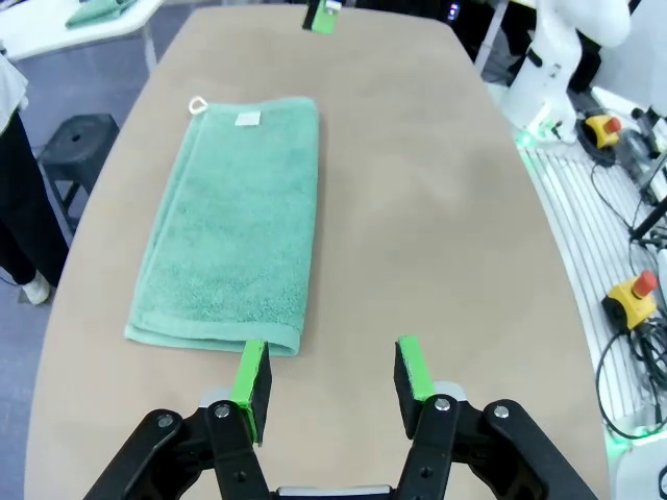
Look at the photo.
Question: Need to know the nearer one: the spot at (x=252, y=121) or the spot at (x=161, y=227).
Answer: the spot at (x=161, y=227)

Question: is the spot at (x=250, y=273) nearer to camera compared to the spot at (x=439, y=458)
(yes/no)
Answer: no

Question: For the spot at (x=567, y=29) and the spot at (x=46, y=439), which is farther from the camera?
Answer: the spot at (x=567, y=29)

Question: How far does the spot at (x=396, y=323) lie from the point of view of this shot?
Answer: 35.9 cm

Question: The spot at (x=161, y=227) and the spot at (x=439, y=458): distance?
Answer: 38.5 cm

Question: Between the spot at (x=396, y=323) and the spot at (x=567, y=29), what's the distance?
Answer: 70.2 cm

